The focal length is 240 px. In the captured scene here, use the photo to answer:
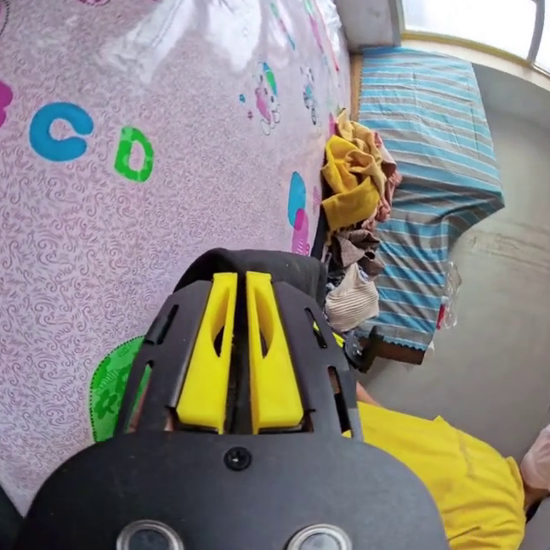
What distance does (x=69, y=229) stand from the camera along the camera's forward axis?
0.10m

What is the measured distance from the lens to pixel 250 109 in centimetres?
28.2

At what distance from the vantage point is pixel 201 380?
0.220 feet

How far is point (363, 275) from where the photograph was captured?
39.53 inches

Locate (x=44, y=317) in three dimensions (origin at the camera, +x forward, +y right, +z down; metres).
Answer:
(0.091, -0.128, 0.024)

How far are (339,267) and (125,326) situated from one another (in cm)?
91.0

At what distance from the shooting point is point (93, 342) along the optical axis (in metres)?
0.12

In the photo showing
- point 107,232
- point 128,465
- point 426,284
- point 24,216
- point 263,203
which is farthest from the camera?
point 426,284

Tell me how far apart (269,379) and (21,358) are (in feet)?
0.46

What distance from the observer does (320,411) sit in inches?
2.52

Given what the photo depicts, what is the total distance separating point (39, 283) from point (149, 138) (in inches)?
5.05

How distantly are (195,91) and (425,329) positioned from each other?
58.11 inches

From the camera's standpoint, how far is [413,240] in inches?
49.27

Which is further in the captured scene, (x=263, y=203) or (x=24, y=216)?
(x=263, y=203)

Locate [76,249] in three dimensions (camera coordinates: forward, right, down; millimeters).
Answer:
(106, -115, -16)

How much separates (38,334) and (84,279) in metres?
0.04

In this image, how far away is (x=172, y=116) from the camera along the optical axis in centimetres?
16.5

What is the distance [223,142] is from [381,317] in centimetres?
132.9

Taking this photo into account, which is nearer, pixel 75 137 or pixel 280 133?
pixel 75 137

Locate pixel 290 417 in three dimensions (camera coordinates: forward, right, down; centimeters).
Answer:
(6.2, 0.6, 4.1)

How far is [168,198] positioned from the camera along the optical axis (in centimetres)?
18.3

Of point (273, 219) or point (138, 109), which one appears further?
point (273, 219)

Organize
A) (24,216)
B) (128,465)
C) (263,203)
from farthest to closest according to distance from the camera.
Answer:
1. (263,203)
2. (24,216)
3. (128,465)
